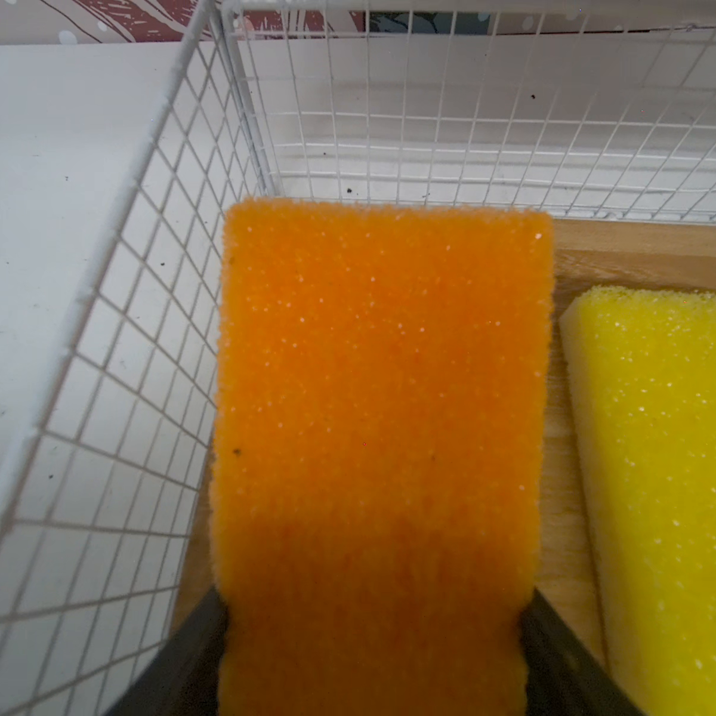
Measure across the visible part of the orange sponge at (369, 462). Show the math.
True size ≈ 6.3 cm
Edges: (214, 455), (540, 471)
Size in the image = √((540 − 214)² + (471 − 455)²) = 326 px
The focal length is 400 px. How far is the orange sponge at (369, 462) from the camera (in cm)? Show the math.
Depth = focal length × true size / size in the image = 400 × 6.3 / 326 = 7.7 cm
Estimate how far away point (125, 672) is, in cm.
11.9
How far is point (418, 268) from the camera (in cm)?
7.9
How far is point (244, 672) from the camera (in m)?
0.075
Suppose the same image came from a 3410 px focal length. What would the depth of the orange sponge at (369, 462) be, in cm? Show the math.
Depth = focal length × true size / size in the image = 3410 × 6.3 / 326 = 65.9 cm
